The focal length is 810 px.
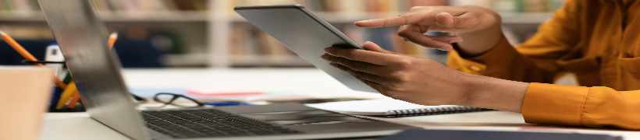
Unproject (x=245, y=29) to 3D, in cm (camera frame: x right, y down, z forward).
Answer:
(-38, -21, 414)

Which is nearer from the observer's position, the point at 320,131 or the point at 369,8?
the point at 320,131

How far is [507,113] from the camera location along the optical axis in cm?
122

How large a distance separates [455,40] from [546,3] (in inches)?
107

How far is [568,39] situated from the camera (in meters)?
1.71

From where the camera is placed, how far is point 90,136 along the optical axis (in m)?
0.89

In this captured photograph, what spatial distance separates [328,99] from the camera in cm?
146

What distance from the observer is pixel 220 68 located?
12.9 feet

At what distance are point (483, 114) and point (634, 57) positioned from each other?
304 mm

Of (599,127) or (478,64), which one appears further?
(478,64)

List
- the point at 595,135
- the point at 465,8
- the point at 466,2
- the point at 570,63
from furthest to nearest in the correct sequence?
the point at 466,2, the point at 570,63, the point at 465,8, the point at 595,135

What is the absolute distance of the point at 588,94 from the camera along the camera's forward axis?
1.03 metres

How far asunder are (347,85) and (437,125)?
0.89ft

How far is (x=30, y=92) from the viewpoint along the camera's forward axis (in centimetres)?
65

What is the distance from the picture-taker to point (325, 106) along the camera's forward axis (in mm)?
1266

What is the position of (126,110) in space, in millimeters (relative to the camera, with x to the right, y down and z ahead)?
(-186, 39, 776)

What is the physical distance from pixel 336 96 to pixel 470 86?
593 mm

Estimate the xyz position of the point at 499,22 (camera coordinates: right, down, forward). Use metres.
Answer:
(0.33, -0.09, 1.48)

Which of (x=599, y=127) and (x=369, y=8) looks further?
(x=369, y=8)

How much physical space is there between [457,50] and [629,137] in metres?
0.68

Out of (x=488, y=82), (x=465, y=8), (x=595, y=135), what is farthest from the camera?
(x=465, y=8)

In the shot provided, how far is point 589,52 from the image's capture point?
159 cm

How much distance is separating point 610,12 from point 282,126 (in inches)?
32.8
